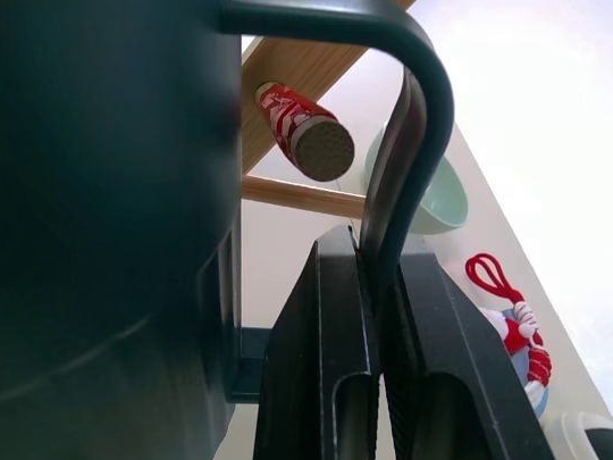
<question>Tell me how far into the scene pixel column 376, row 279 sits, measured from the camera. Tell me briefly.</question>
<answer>Close to 7.3 centimetres.</answer>
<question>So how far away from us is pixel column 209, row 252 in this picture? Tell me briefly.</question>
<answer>It's about 7.2 centimetres away.</answer>
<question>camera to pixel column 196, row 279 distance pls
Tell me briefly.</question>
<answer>About 7.2 centimetres.</answer>
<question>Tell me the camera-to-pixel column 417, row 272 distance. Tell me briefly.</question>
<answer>Estimated at 7.1 centimetres.</answer>
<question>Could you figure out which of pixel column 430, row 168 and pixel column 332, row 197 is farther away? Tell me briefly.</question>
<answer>Pixel column 332, row 197, it's more distant.</answer>
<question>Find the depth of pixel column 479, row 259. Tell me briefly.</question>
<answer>Roughly 47.1 centimetres.</answer>
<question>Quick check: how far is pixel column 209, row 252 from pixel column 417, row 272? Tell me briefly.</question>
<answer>Estimated: 3.3 centimetres.</answer>
